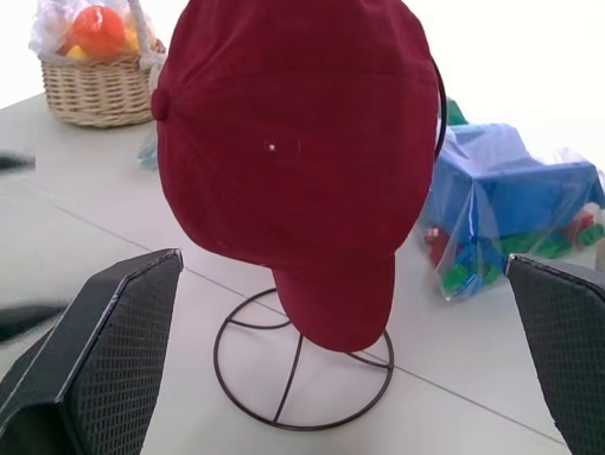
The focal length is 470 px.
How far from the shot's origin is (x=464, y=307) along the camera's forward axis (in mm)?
458

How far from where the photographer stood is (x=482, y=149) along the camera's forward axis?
20.28 inches

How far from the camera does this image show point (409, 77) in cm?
18.4

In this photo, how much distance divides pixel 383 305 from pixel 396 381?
0.570 feet

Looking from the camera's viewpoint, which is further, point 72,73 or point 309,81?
point 72,73

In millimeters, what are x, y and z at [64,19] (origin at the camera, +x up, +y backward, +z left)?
(314, -691, 359)

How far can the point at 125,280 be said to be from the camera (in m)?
0.075

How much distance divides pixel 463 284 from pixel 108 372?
0.436 metres

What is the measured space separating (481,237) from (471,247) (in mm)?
14

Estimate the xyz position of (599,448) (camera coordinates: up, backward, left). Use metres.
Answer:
(-0.034, -0.074, -0.046)

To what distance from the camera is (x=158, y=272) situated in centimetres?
8.7

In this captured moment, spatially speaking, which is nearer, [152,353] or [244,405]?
[152,353]

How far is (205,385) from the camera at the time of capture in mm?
379

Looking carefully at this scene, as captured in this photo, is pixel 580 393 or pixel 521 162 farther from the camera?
pixel 521 162

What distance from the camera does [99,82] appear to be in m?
0.715

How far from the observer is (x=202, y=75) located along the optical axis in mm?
168

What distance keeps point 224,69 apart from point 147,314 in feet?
0.363
